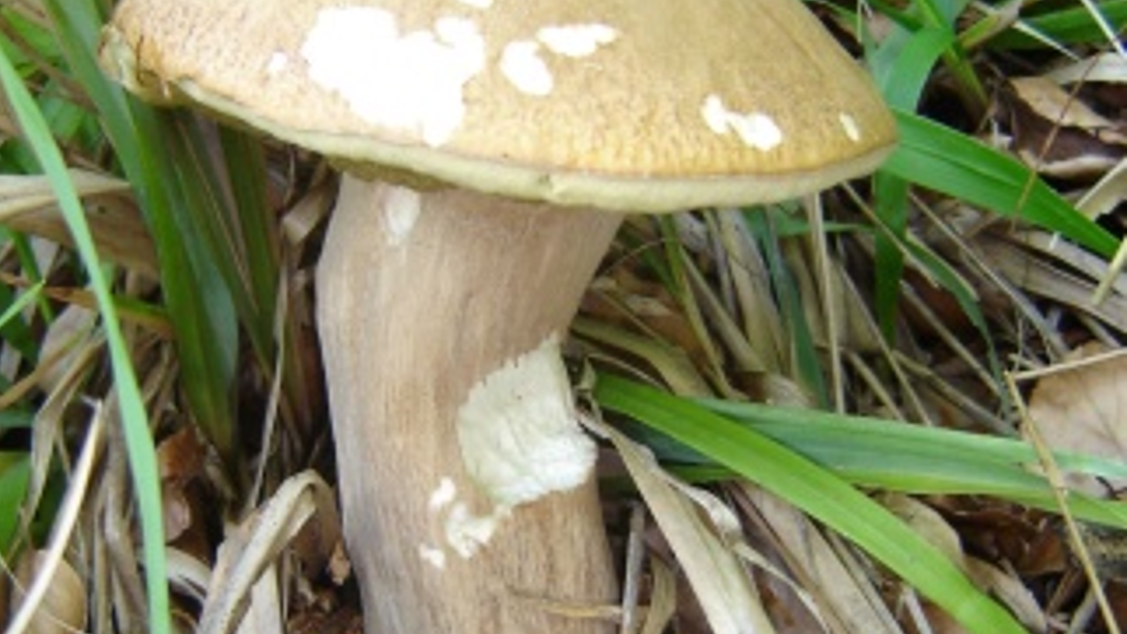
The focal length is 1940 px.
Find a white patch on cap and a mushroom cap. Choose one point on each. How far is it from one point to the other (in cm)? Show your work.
White patch on cap: pixel (397, 68), depth ≈ 24.6 cm
Mushroom cap: pixel (495, 43), depth ≈ 24.8 cm
Difference across the image ≈ 1.3 cm
Depth difference = 24.8 − 24.6 = 0.2 cm
Straight-line distance = √(difference across the image² + depth difference²) = √(1.3² + 0.2²) = 1.3 cm
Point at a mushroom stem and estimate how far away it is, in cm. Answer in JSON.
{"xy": [467, 499], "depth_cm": 31.7}
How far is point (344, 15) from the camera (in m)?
0.251
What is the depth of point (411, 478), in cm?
31.6
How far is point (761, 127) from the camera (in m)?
0.255
